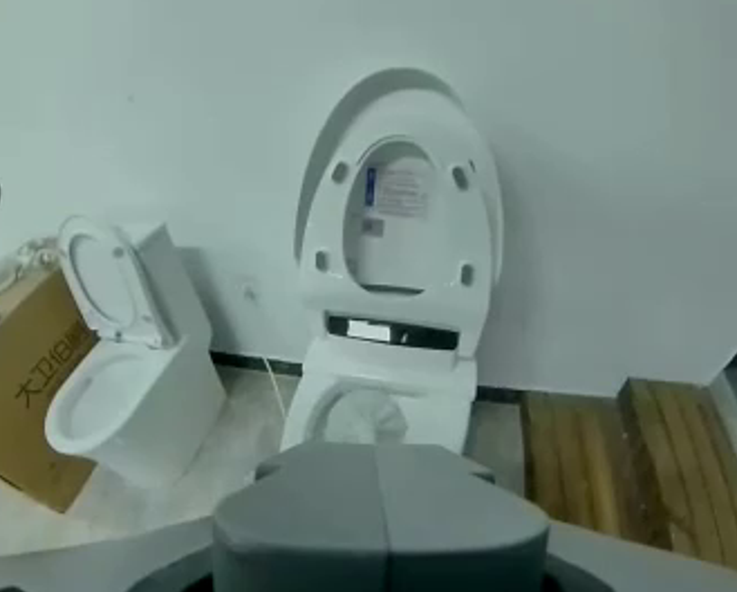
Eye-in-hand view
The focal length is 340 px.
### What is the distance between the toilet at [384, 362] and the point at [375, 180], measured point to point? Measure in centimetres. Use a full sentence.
The toilet at [384, 362] and the point at [375, 180] sit about 39.8 cm from each other.

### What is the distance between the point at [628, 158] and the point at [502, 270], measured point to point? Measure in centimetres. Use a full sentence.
The point at [628, 158] and the point at [502, 270] sit about 39.4 cm from each other.

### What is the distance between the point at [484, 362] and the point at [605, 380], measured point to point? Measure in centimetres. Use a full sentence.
The point at [484, 362] and the point at [605, 380] sit about 43.0 cm from each other.

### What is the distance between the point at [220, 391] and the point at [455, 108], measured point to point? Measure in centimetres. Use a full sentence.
The point at [220, 391] and the point at [455, 108] sit about 119.0 cm from each other.

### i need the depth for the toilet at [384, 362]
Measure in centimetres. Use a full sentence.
The toilet at [384, 362] lies at roughly 76.9 cm from the camera.

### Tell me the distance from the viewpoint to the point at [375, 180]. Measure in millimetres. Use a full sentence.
The estimated depth of the point at [375, 180] from the camera is 683 mm.

